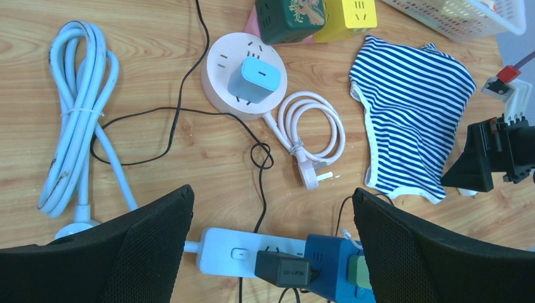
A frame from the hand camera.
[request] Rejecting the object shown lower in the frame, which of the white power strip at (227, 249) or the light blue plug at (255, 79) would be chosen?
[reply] the light blue plug
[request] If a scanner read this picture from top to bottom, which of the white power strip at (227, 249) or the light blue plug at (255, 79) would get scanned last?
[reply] the white power strip
